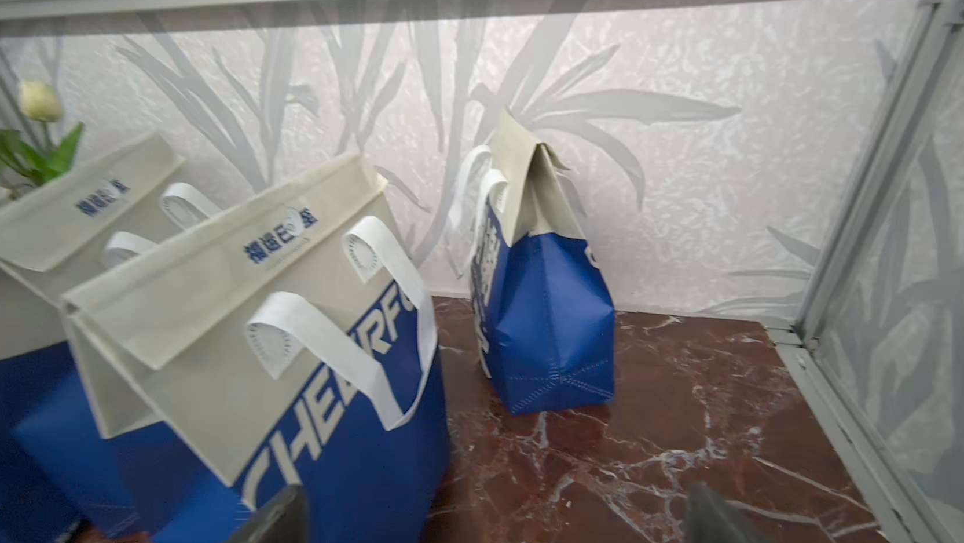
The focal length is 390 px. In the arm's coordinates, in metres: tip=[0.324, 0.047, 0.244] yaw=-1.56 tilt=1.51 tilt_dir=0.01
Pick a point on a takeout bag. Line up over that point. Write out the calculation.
Takeout bag: pixel (253, 342)
Spot straight below the gripper: below the picture
Error right in the picture ≈ -0.120 m
Error up in the picture ≈ 0.092 m
Picture right, in the arm's axes = (cos(yaw), sin(yaw)) = (cos(-1.56), sin(-1.56)) = (0.011, -1.000)
Picture up, in the arm's axes = (-sin(yaw), cos(yaw)) = (1.000, 0.011)
Move = error right · picture right + error up · picture up = -0.120 · (0.011, -1.000) + 0.092 · (1.000, 0.011) = (0.091, 0.121) m
Goal = tip + move = (0.324, 0.047) + (0.091, 0.121) = (0.415, 0.168) m
Length of the move = √(0.091² + 0.121²) = 0.151 m
Lined up already (within 0.02 m)? 0.151 ≥ 0.02, so no
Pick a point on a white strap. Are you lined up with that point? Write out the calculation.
White strap: pixel (125, 245)
Spot straight below the gripper: below the picture
Error right in the picture ≈ -0.256 m
Error up in the picture ≈ 0.183 m
Picture right, in the arm's axes = (cos(yaw), sin(yaw)) = (cos(-1.56), sin(-1.56)) = (0.011, -1.000)
Picture up, in the arm's axes = (-sin(yaw), cos(yaw)) = (1.000, 0.011)
Move = error right · picture right + error up · picture up = -0.256 · (0.011, -1.000) + 0.183 · (1.000, 0.011) = (0.180, 0.258) m
Goal = tip + move = (0.324, 0.047) + (0.180, 0.258) = (0.504, 0.305) m
Length of the move = √(0.180² + 0.258²) = 0.315 m
Lined up (within 0.02 m)? 0.315 ≥ 0.02, so no
